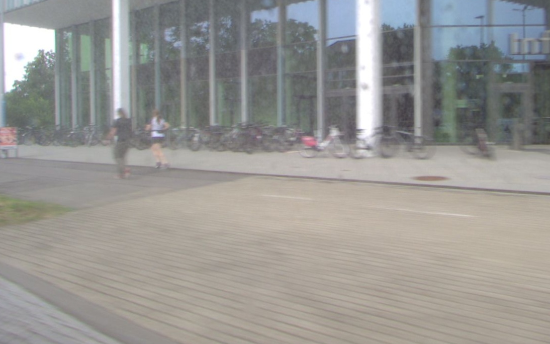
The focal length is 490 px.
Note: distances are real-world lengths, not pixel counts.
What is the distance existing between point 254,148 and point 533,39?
11574 mm

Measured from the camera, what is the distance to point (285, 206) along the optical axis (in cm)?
813

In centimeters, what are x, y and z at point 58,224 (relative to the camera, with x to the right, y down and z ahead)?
(-315, 72, 767)

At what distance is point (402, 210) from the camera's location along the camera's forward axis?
732 centimetres

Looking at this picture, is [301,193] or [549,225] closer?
[549,225]

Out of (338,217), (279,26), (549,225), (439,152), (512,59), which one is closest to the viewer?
(549,225)

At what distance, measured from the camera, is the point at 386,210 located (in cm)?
740

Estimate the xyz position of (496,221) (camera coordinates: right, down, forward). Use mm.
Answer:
(2945, 639, 6367)

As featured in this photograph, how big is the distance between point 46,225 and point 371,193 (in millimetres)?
5251

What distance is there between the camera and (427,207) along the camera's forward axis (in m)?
7.51

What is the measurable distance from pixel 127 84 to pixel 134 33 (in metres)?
7.20

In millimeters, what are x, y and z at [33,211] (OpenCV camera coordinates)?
(-3919, 605, 8610)

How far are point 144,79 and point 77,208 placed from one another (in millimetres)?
23630

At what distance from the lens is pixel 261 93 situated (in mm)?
66614

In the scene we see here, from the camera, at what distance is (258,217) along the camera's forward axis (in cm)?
748

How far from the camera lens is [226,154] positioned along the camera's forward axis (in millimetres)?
18903

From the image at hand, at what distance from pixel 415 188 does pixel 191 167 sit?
7.58m

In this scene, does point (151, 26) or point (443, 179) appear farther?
point (151, 26)

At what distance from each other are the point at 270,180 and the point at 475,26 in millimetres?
12006

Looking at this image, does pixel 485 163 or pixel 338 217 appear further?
pixel 485 163

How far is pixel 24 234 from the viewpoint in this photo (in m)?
7.14

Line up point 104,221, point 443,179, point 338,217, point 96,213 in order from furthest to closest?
point 443,179 → point 96,213 → point 104,221 → point 338,217

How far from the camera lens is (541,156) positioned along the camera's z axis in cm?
1416
